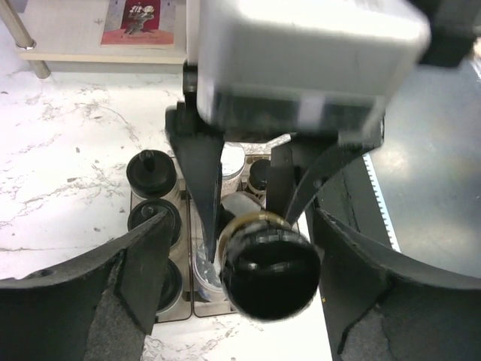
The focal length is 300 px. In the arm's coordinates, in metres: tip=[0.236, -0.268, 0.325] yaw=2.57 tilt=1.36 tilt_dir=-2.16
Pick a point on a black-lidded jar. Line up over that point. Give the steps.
Black-lidded jar: at (151, 169)
Going straight down, the gripper lands at: (241, 218)
Offset right in the image ≈ -0.100 m
Offset up in the image ≈ 0.135 m
Image right, in the arm's axes = (cos(yaw), sin(yaw)) = (cos(2.57), sin(2.57)) = (-0.841, 0.541)
Image up, in the arm's axes = (-sin(yaw), cos(yaw)) = (-0.541, -0.841)
Move = offset right × image right + offset up × image up = -0.100 × (-0.841, 0.541) + 0.135 × (-0.541, -0.841) = (0.011, -0.168) m
Goal = tip + move = (0.236, -0.268) + (0.011, -0.168) = (0.247, -0.436) m
Distance to move = √(0.011² + (-0.168)²) = 0.168 m
Lined up before the move (within 0.02 m)? 0.168 ≥ 0.02, so no
